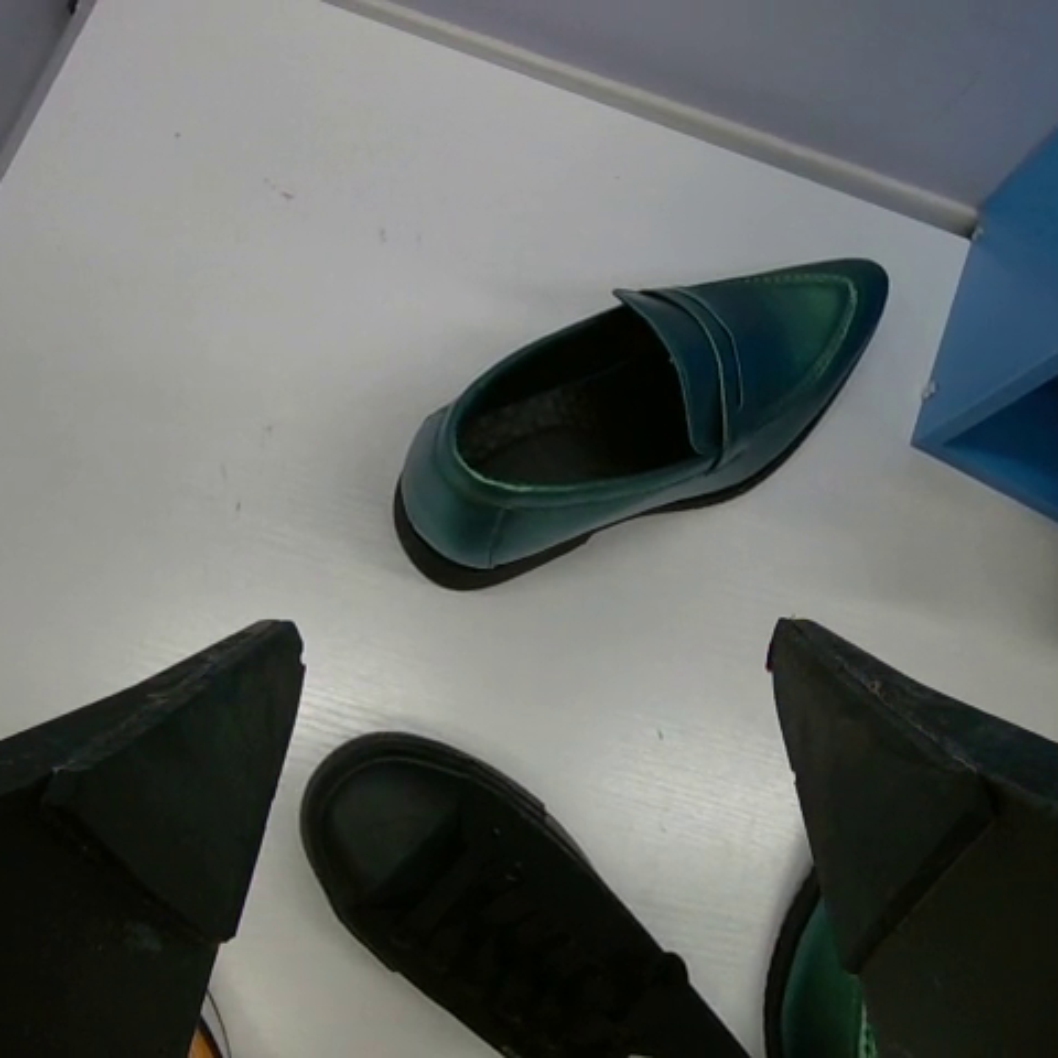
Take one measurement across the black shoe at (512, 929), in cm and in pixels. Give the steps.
Physical size ≈ 8.0 cm
Edge pixels: (439, 1003), (584, 858)
Apparent size = √((584 − 439)² + (1003 − 858)²) = 205 px
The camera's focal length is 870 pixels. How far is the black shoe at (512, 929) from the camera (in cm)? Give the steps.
Distance = focal length × physical size / apparent size = 870 × 8.0 / 205 = 34.0 cm
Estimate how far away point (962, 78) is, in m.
0.461
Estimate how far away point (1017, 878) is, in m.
0.069
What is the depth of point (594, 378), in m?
0.418
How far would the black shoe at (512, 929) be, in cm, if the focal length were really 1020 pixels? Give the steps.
Distance = focal length × physical size / apparent size = 1020 × 8.0 / 205 = 39.8 cm
